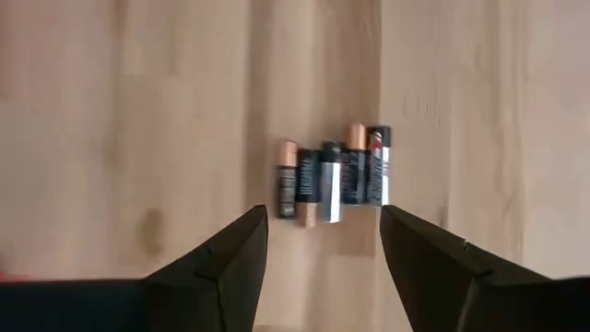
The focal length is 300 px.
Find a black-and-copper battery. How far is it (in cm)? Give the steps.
Pixel: (308, 156)
Endpoints: (307, 226), (309, 149)
Size in the image = sqrt((309 - 307)**2 + (226 - 149)**2) = 77 px
Actual size ~ 4.6 cm
Distance from the camera = focal length * actual size / size in the image = 300 * 4.6 / 77 = 17.9 cm
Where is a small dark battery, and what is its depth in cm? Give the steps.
Pixel: (355, 148)
Endpoints: (354, 124), (354, 204)
Size in the image = 204 - 124 = 80 px
Actual size ~ 4.8 cm
Distance from the camera = focal length * actual size / size in the image = 300 * 4.8 / 80 = 18.0 cm
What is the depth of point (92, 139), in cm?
20.6
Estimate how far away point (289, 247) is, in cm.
19.0
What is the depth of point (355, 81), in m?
0.186
